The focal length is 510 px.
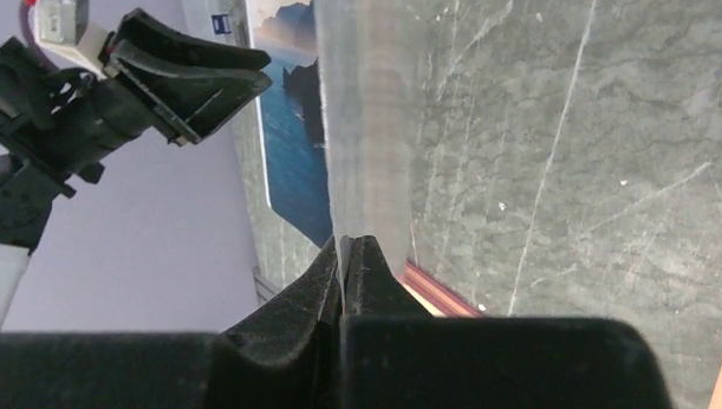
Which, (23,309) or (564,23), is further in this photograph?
(23,309)

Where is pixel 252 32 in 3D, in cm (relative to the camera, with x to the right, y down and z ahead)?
(-14.7, -23.3, 68.6)

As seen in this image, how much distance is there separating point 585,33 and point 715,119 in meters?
0.08

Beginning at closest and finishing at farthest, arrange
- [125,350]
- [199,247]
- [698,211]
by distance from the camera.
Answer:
1. [125,350]
2. [698,211]
3. [199,247]

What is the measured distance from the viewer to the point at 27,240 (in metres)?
0.45

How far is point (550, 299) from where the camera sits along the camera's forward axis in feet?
1.14

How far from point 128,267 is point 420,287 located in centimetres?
58.3

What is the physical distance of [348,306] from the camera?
9.2 cm

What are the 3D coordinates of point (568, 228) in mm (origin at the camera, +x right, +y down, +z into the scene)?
(130, 15, 318)

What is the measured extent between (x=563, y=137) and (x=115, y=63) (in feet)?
1.09

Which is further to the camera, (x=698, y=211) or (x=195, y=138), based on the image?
(x=195, y=138)

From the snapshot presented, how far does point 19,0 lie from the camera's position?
726mm

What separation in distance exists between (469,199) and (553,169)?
0.09m

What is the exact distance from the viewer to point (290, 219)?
73.0 cm

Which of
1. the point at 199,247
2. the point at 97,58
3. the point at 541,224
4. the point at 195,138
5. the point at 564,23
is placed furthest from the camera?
the point at 199,247

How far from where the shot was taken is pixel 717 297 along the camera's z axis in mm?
250

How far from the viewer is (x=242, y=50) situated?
465mm

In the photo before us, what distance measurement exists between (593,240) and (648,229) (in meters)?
0.04

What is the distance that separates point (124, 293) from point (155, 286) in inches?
1.88

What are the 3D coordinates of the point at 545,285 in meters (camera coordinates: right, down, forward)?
(0.126, 0.055, 0.348)

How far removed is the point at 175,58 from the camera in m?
0.44

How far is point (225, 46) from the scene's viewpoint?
0.46 meters

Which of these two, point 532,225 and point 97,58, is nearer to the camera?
point 532,225
